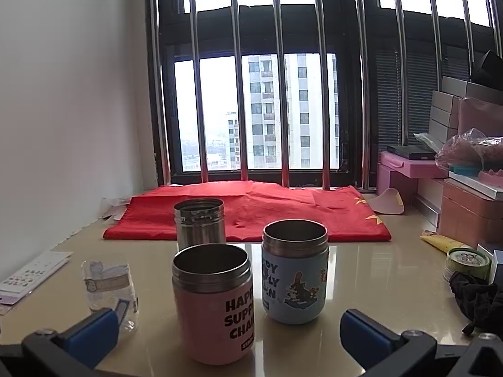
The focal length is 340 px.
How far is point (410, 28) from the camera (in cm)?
86.5
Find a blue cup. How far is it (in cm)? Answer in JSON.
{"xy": [294, 270], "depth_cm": 38.0}
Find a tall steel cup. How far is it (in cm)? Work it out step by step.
Position in the image: (200, 222)
Endpoints: (175, 225), (223, 220)
Span in the image = sqrt((223 - 175)^2 + (225 - 220)^2) = 48 px
True span ≈ 6.0 cm
Depth = focal length * true span / span in the image = 340 * 6.0 / 48 = 42.5 cm
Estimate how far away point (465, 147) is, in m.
0.568
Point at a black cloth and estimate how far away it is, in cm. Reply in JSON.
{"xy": [485, 306], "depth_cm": 33.3}
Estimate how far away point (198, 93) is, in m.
1.019
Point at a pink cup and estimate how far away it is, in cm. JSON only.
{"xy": [214, 305], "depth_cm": 31.6}
